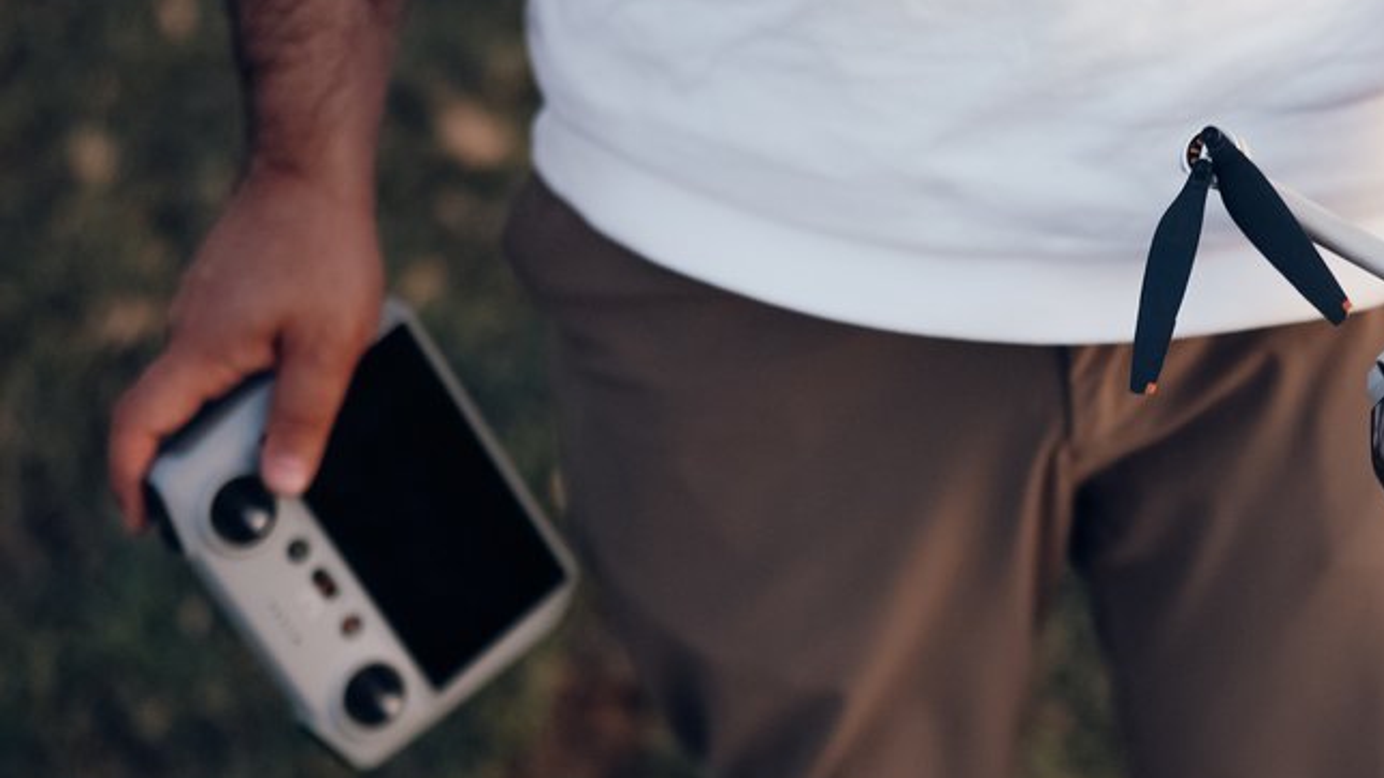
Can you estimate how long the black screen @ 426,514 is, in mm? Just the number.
127
